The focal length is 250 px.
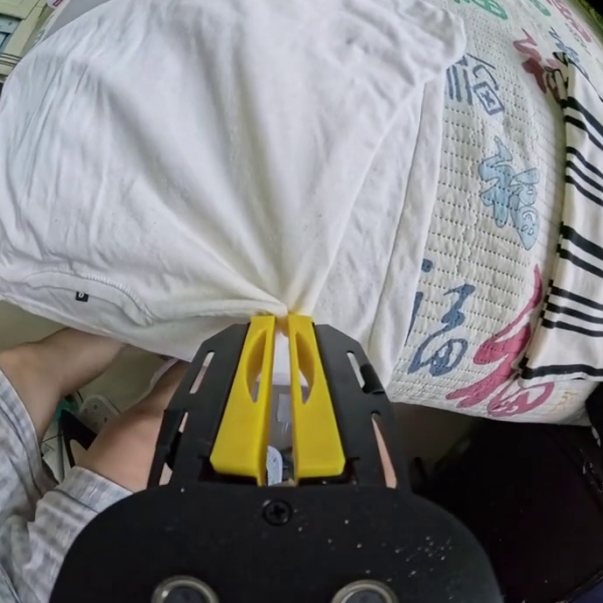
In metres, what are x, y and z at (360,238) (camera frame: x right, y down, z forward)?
(0.045, -0.048, 0.185)

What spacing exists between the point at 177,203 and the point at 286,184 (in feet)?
0.284

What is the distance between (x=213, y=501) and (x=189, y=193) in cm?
19.1

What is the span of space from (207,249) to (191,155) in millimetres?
75

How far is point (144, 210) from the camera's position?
16.9cm

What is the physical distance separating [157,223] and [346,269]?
0.503 feet

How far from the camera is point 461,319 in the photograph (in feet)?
0.685

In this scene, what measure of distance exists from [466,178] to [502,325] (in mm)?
144

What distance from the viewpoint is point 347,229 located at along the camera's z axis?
18.2cm

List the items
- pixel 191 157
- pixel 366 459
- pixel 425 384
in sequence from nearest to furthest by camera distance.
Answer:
1. pixel 366 459
2. pixel 191 157
3. pixel 425 384

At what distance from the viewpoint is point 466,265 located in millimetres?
198

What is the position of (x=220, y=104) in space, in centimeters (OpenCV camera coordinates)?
(-5.7, -14.9, 14.8)

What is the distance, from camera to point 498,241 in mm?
185

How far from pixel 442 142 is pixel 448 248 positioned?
94mm

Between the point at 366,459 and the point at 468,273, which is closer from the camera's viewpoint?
the point at 366,459

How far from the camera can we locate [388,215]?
182 mm

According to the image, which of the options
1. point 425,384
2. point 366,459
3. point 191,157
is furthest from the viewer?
point 425,384

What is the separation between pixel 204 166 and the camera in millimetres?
163

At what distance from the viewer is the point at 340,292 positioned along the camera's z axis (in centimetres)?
19.4

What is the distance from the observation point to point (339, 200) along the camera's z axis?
17.2cm

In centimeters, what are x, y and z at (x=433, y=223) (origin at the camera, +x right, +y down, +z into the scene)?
(11.4, -6.9, 19.4)

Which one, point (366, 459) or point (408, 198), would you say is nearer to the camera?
point (366, 459)

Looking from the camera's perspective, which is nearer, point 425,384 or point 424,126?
point 424,126
